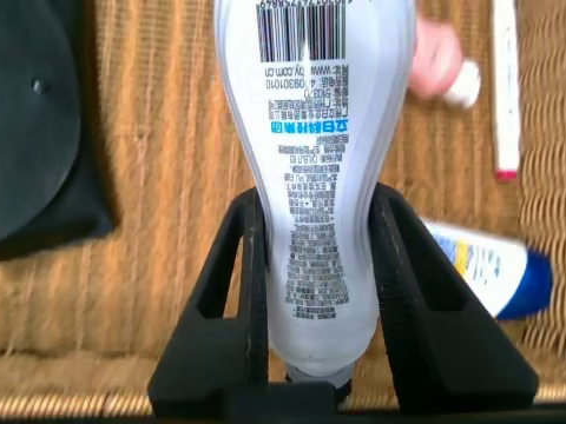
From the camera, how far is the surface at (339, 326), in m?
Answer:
0.116m.
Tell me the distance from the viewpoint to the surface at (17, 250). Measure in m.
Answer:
0.203m.
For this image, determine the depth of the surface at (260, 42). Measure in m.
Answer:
0.085m.
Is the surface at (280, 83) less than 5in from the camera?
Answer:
Yes.
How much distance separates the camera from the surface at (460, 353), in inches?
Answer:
2.7in.
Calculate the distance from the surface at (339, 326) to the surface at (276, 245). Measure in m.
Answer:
0.033m.
